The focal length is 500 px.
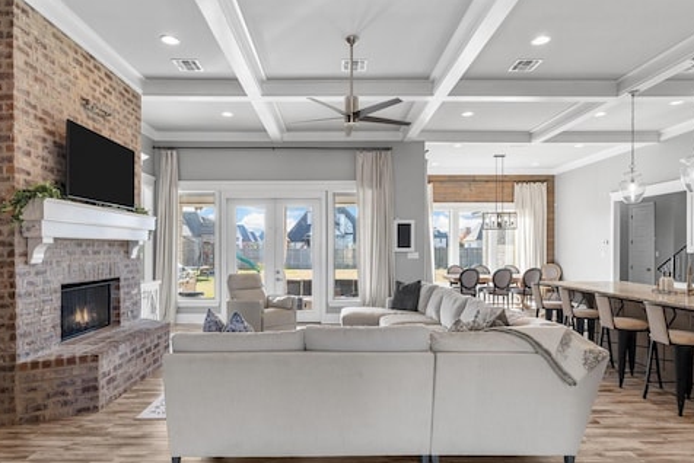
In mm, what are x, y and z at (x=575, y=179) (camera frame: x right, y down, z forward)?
(4950, -1111, 11047)

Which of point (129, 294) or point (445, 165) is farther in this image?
point (445, 165)

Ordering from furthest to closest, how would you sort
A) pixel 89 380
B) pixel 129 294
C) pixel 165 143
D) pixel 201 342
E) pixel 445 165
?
pixel 445 165, pixel 165 143, pixel 129 294, pixel 89 380, pixel 201 342

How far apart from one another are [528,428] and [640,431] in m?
1.30

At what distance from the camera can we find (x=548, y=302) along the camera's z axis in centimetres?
660

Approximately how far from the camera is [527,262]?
1181 cm

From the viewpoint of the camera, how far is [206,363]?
2738mm

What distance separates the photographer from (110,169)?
473 centimetres

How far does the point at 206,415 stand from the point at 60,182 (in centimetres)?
266

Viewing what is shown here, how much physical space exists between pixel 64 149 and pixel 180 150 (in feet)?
13.2

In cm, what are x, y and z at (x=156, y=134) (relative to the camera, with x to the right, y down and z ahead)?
(-309, -156, 800)

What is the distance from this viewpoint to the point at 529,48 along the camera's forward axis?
482 cm

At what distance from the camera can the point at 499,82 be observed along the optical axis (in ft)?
18.9

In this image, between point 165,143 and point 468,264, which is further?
point 468,264

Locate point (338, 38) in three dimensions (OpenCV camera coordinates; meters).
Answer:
(-0.08, -1.74, 4.55)

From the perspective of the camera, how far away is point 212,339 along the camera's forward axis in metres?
2.82

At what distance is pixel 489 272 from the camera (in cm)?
1119

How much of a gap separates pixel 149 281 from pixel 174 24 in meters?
4.41

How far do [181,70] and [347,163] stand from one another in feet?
11.5

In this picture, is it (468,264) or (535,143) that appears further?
(468,264)

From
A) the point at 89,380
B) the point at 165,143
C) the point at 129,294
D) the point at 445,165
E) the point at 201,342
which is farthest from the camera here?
the point at 445,165

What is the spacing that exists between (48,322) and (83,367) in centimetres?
50

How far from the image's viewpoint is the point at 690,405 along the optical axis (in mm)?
4214
